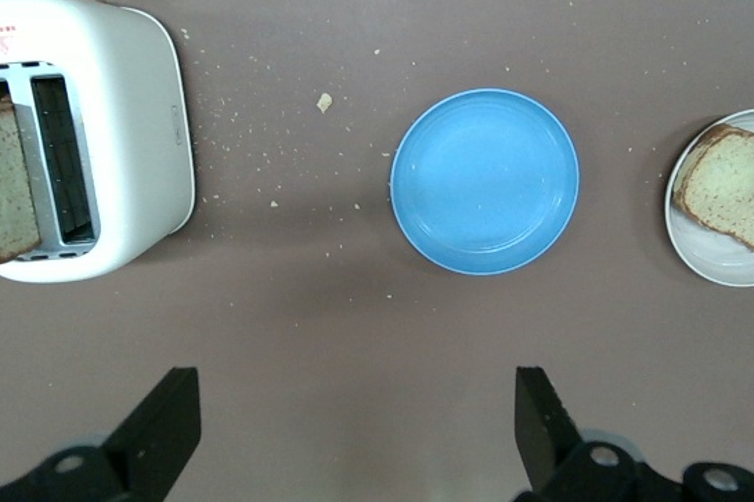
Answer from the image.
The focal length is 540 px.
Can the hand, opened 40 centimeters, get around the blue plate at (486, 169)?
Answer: yes
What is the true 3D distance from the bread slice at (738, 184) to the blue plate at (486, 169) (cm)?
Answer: 26.7 centimeters
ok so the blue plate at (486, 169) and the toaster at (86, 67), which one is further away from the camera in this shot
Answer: the blue plate
